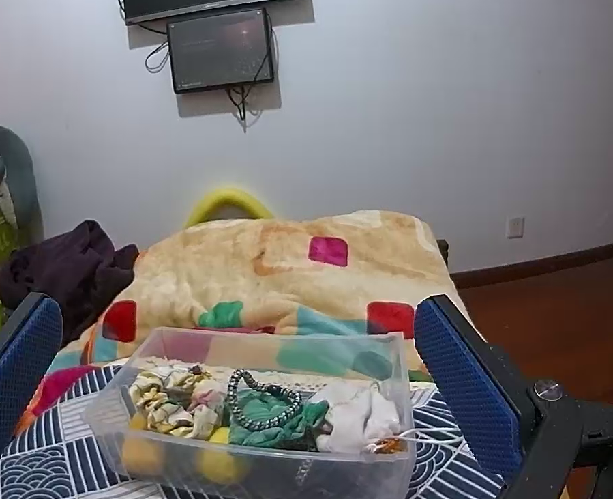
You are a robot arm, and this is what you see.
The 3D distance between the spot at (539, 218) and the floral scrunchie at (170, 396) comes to 187 cm.
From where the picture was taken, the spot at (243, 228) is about 97 cm away.
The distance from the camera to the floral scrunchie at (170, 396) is 33 cm.
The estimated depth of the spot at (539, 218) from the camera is 175 cm.
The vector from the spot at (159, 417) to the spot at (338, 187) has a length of 145 cm.
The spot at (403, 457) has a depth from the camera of 25 cm.
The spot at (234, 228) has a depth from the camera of 97 cm.
